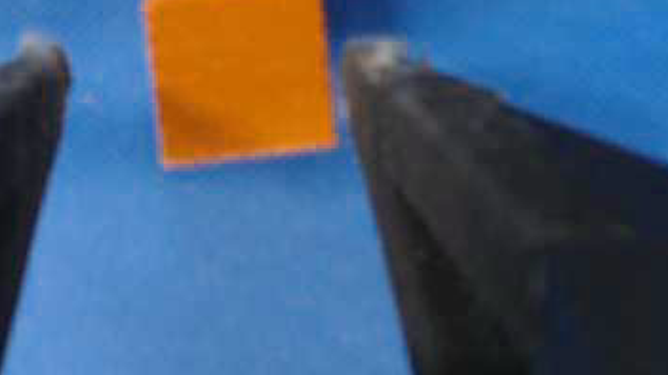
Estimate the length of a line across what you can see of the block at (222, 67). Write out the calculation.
Actual span ≈ 2.5 cm
Edge pixels: (153, 76), (328, 55)
Apparent span = √((328 − 153)² + (76 − 55)²) = 176 px
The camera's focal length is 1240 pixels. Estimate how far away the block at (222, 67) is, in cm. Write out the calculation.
Depth = focal length × actual span ÷ apparent span = 1240 × 2.5 ÷ 176 = 17.6 cm
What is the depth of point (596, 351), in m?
0.08
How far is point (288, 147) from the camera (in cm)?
17.6
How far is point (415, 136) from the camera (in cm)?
12.2
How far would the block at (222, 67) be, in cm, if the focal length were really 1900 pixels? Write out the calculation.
Depth = focal length × actual span ÷ apparent span = 1900 × 2.5 ÷ 176 = 27.0 cm
